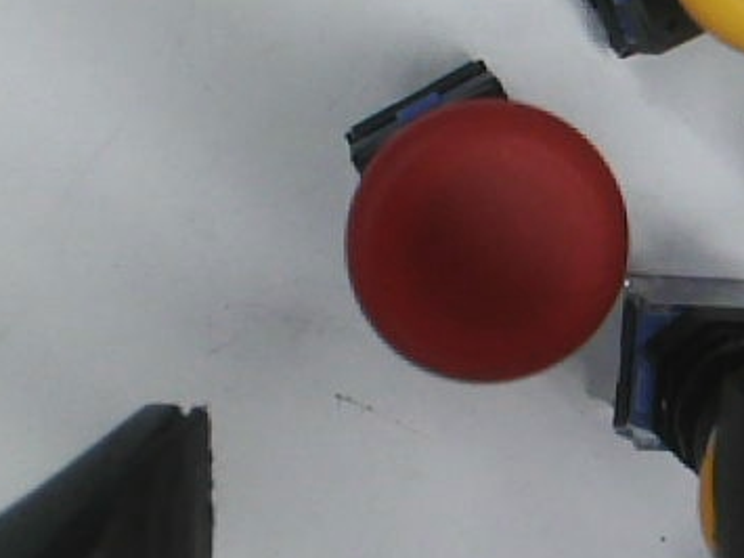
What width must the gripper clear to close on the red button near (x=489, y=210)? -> About 1.5 inches.
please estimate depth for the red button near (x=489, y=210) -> Close to 5.3 inches.
